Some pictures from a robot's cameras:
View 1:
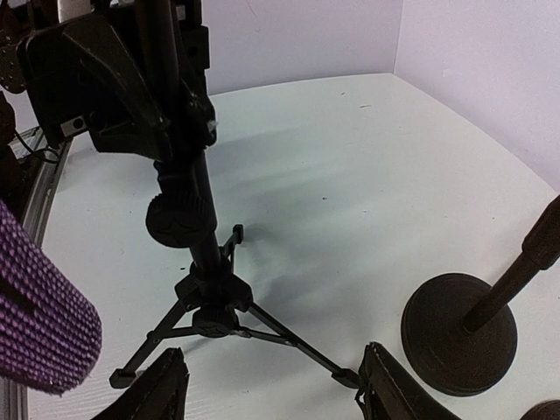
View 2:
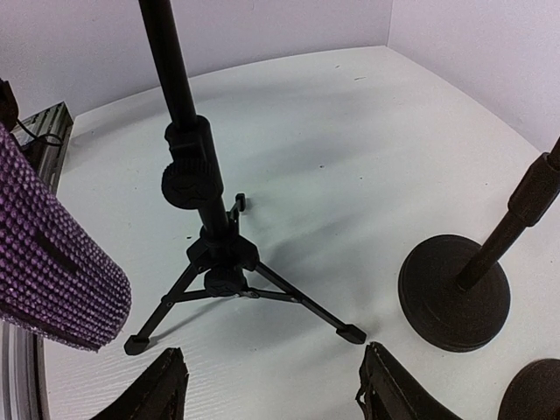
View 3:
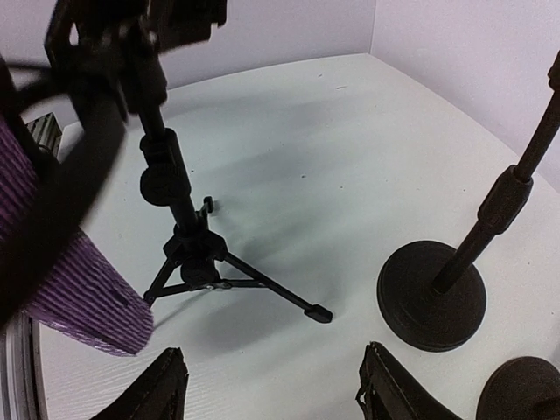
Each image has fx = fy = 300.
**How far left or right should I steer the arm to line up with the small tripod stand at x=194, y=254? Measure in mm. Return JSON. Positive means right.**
{"right_mm": -51}

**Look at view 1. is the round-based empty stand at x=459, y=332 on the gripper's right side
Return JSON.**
{"estimate": true}

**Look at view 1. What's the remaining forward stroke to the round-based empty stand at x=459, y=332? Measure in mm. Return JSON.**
{"estimate_mm": 66}

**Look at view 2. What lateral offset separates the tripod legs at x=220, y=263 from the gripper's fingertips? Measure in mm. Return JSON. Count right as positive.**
{"right_mm": -31}

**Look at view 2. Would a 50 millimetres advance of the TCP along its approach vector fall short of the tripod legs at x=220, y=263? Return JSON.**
{"estimate": true}

